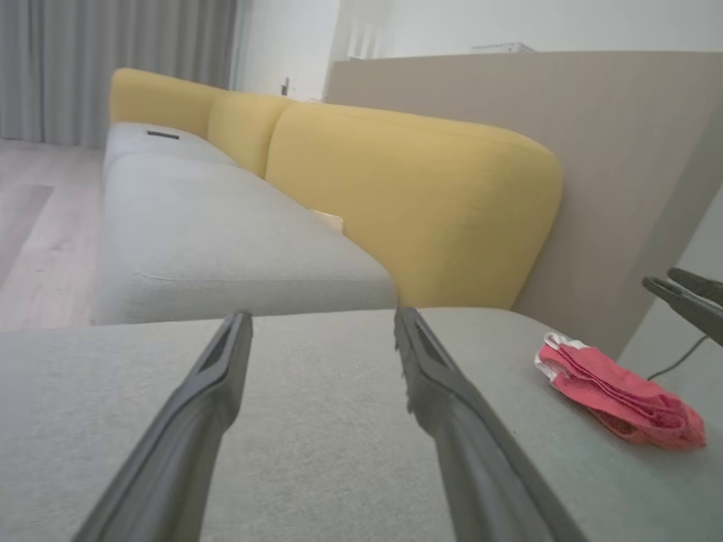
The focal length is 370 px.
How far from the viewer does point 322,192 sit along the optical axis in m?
1.18

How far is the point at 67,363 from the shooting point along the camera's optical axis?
0.896 feet

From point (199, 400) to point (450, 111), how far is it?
1.28 m

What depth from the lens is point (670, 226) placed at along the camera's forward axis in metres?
0.81

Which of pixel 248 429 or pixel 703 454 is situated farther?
pixel 703 454

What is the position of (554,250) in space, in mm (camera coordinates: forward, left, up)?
(917, -452, 48)

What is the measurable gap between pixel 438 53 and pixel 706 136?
3.747 ft

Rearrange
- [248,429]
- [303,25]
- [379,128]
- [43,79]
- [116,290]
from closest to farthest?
[248,429]
[116,290]
[379,128]
[303,25]
[43,79]

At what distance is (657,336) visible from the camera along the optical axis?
0.95 meters

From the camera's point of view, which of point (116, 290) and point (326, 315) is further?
point (116, 290)

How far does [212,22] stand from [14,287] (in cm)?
308.5

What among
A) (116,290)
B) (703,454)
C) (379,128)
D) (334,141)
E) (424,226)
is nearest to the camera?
(703,454)

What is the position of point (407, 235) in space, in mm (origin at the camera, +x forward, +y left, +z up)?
(862, -102, 81)

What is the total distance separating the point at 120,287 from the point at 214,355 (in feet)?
1.85

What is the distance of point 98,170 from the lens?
2.30 metres

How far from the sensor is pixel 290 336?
401 mm

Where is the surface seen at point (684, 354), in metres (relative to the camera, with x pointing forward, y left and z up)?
(0.882, -0.734, -0.190)

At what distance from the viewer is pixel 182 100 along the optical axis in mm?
2383

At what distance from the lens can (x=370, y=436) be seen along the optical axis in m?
0.28

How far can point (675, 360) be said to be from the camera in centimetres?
90.5

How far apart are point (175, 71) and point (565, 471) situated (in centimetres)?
378.0

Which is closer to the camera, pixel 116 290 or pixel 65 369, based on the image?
pixel 65 369

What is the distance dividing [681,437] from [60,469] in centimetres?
53.3
